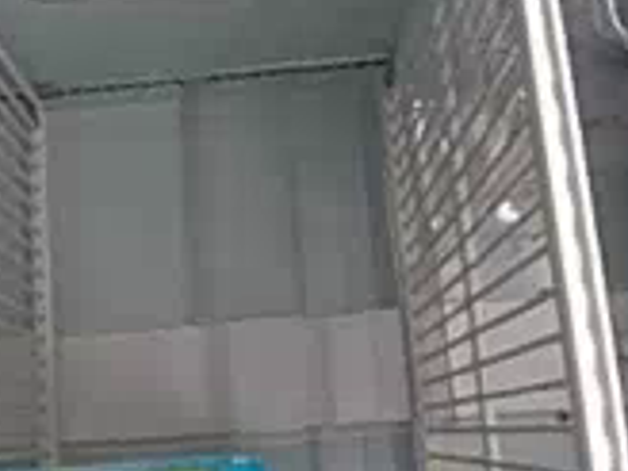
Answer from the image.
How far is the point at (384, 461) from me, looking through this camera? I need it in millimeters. 623
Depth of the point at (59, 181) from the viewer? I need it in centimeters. 65.9
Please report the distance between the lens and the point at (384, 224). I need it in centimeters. 66.8
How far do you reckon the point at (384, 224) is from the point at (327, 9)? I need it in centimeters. 17.6
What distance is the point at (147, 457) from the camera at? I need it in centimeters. 60.7
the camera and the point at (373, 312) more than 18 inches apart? Yes
